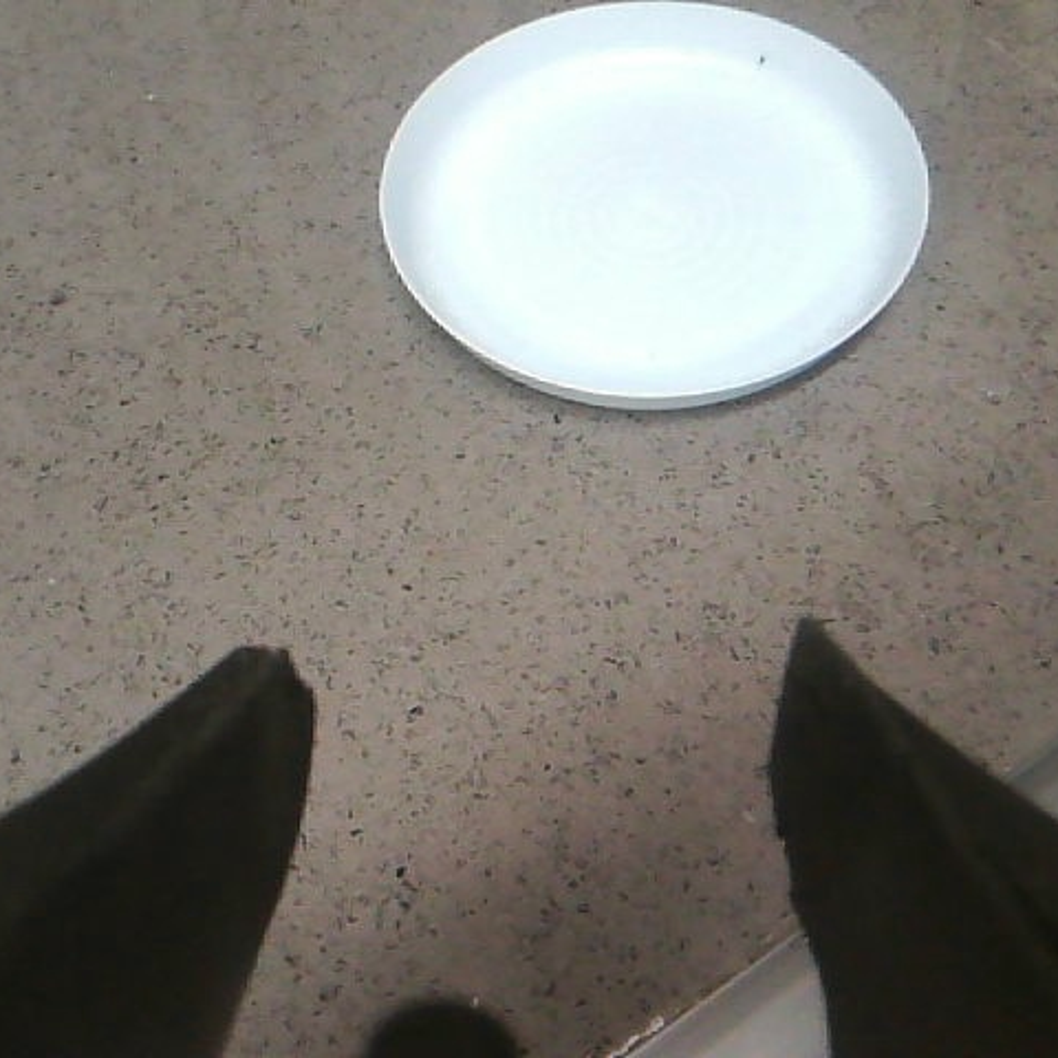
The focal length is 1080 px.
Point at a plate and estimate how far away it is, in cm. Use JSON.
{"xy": [651, 203], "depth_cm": 38.3}
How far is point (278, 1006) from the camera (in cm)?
26.0
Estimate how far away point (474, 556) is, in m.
0.319
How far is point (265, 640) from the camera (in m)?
0.309
